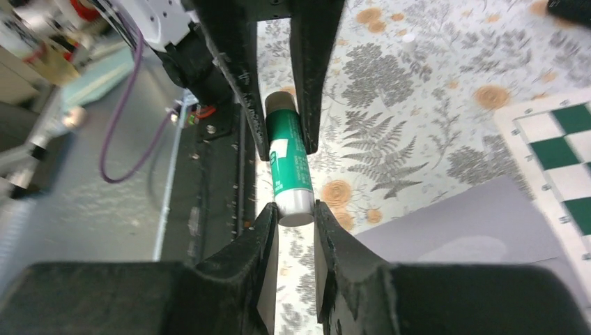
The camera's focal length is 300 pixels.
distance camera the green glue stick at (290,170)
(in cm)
about 14.5 cm

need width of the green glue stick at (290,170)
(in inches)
about 0.7 in

